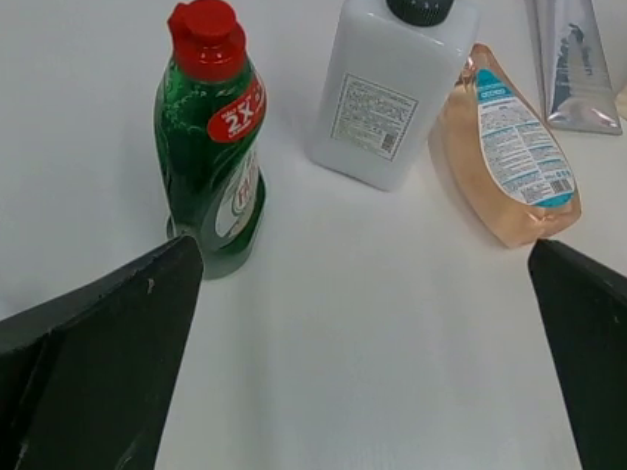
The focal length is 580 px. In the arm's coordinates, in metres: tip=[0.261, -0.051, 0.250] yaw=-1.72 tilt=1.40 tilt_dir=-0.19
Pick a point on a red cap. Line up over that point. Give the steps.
Red cap: at (207, 34)
Going straight down, the gripper lands at: (290, 406)
Offset right in the picture ≈ -0.057 m
Offset up in the picture ≈ 0.105 m
Picture right, in the arm's axes = (cos(yaw), sin(yaw)) = (cos(-1.72), sin(-1.72)) = (-0.149, -0.989)
Picture up, in the arm's axes = (-sin(yaw), cos(yaw)) = (0.989, -0.149)
Move = offset right × picture right + offset up × picture up = -0.057 × (-0.149, -0.989) + 0.105 × (0.989, -0.149) = (0.112, 0.041) m
Target = tip + move = (0.261, -0.051) + (0.112, 0.041) = (0.373, -0.010) m
Distance to move = √(0.112² + 0.041²) = 0.119 m
Lined up already (within 0.02 m)? 0.119 ≥ 0.02, so no
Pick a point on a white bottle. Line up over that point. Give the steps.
White bottle: at (404, 41)
Going straight down, the gripper lands at: (290, 406)
Offset right in the picture ≈ 0.035 m
Offset up in the picture ≈ 0.161 m
Picture right, in the arm's axes = (cos(yaw), sin(yaw)) = (cos(-1.72), sin(-1.72)) = (-0.149, -0.989)
Picture up, in the arm's axes = (-sin(yaw), cos(yaw)) = (0.989, -0.149)
Move = offset right × picture right + offset up × picture up = 0.035 × (-0.149, -0.989) + 0.161 × (0.989, -0.149) = (0.154, -0.059) m
Target = tip + move = (0.261, -0.051) + (0.154, -0.059) = (0.415, -0.110) m
Distance to move = √(0.154² + (-0.059)²) = 0.165 m
Lined up already (within 0.02 m)? 0.165 ≥ 0.02, so no
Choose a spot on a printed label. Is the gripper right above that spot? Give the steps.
Printed label: at (528, 168)
Going straight down, the gripper lands at: (290, 406)
Offset right in the picture ≈ 0.156 m
Offset up in the picture ≈ 0.162 m
Picture right, in the arm's axes = (cos(yaw), sin(yaw)) = (cos(-1.72), sin(-1.72)) = (-0.149, -0.989)
Picture up, in the arm's axes = (-sin(yaw), cos(yaw)) = (0.989, -0.149)
Move = offset right × picture right + offset up × picture up = 0.156 × (-0.149, -0.989) + 0.162 × (0.989, -0.149) = (0.137, -0.178) m
Target = tip + move = (0.261, -0.051) + (0.137, -0.178) = (0.398, -0.229) m
Distance to move = √(0.137² + (-0.178)²) = 0.225 m
Lined up (within 0.02 m)? 0.225 ≥ 0.02, so no
